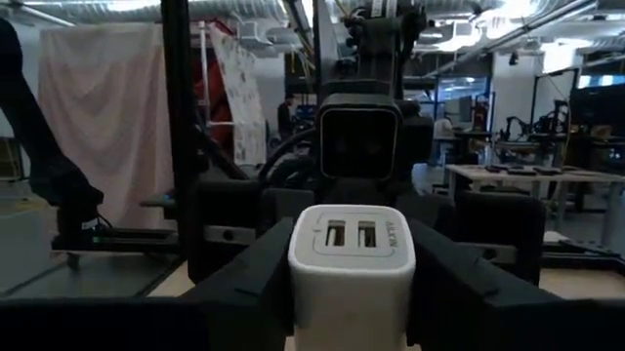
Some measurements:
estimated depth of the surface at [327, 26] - 807 millimetres.
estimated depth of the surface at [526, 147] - 3436 millimetres.
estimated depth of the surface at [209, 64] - 1992 millimetres.
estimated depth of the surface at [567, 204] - 3189 millimetres.
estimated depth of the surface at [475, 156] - 3773 millimetres.
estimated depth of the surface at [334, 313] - 74 millimetres.
